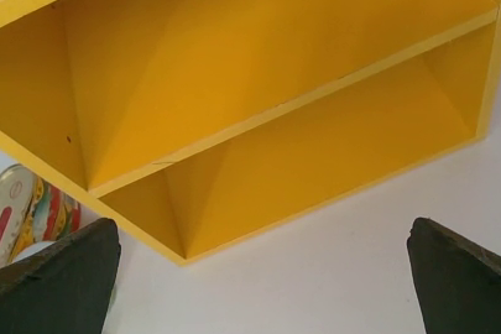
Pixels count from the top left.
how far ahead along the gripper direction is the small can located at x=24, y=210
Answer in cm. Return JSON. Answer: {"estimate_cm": 20.9}
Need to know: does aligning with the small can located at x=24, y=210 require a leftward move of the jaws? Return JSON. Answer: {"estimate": true}
